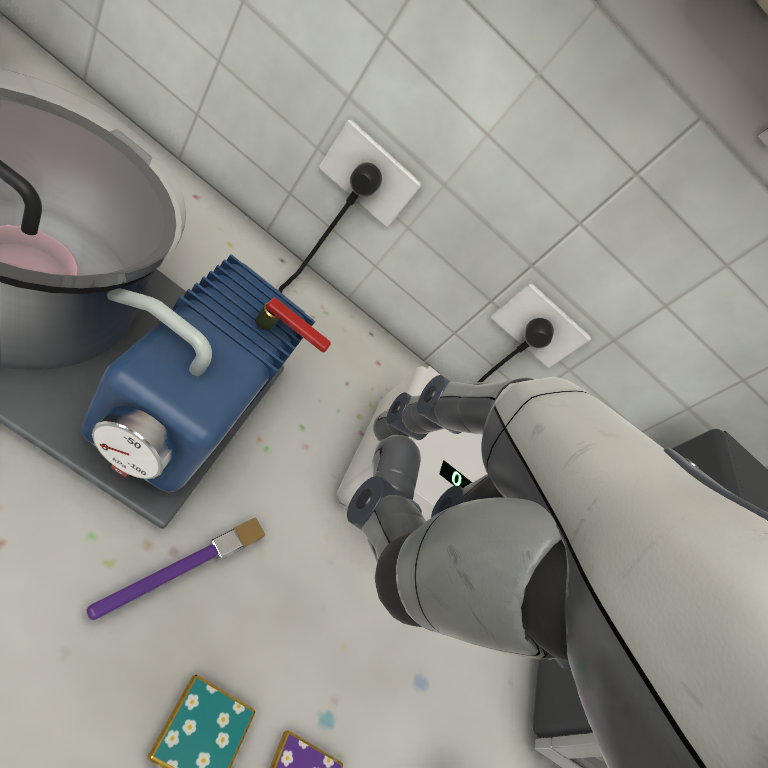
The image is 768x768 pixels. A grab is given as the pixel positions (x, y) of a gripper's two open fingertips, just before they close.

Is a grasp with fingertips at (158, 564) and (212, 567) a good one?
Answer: No

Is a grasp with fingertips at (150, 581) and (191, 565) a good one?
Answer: No

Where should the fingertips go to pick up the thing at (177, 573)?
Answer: [[175, 548], [192, 584]]

